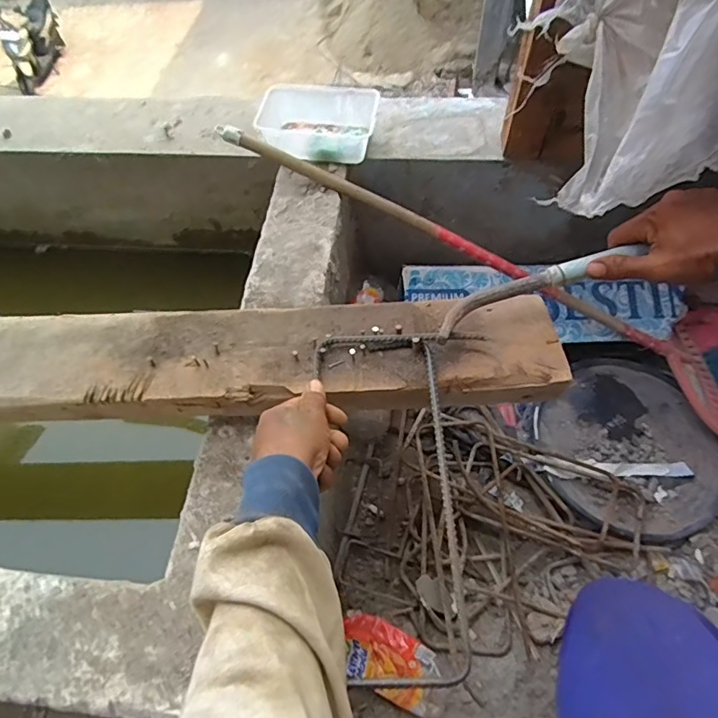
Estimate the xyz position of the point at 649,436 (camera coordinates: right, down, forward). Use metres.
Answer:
(0.461, 0.123, 0.786)

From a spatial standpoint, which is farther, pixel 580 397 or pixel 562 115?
pixel 580 397

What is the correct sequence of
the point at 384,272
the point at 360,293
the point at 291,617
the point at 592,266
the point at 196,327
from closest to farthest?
1. the point at 291,617
2. the point at 592,266
3. the point at 196,327
4. the point at 360,293
5. the point at 384,272

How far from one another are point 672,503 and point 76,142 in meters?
1.069

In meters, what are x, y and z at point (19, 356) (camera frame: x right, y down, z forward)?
(-0.366, -0.003, 0.533)

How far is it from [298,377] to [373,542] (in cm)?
36.5

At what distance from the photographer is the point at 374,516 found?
766 millimetres

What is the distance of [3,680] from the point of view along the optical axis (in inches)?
16.87

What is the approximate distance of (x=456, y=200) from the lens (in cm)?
78.0

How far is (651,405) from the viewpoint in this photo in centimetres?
81.1

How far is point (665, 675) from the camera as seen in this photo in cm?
41.6

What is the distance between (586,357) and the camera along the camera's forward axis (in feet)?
2.742

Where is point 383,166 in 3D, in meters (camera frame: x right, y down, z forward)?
(0.037, -0.288, 0.740)

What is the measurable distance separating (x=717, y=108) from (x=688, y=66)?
2.19 inches

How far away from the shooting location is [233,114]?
807 mm

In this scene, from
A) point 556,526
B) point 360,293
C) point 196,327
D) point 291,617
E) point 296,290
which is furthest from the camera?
point 360,293

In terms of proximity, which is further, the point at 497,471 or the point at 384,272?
the point at 384,272

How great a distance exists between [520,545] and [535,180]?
551 millimetres

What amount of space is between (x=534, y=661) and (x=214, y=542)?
0.542 metres

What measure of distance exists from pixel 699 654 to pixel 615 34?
548 millimetres

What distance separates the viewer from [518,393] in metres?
0.500

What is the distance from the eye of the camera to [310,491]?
367mm
